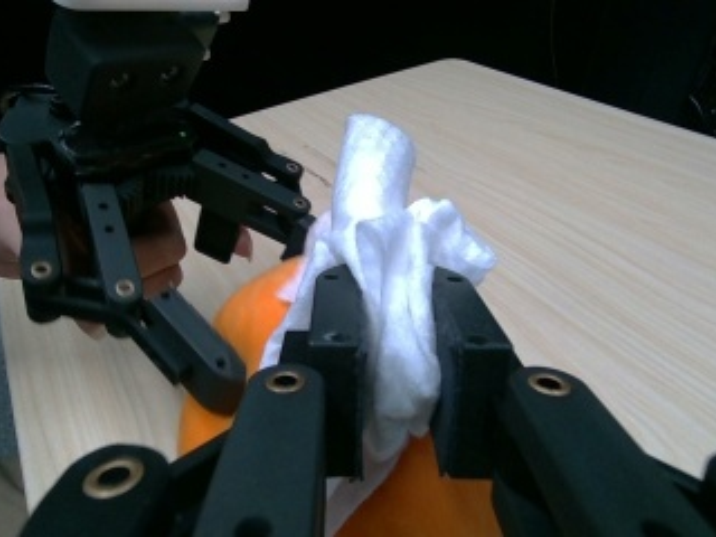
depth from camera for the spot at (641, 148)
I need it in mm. Estimated at 459mm.
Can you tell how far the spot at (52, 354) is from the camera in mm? I'd say 278mm.
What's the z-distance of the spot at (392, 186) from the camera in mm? About 110mm from the camera.
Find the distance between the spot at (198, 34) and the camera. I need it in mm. 179mm.
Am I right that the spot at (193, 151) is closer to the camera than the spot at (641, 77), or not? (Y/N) Y
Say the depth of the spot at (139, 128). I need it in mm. Somewhere near 184mm.
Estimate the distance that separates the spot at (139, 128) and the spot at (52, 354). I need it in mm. 171mm or so.
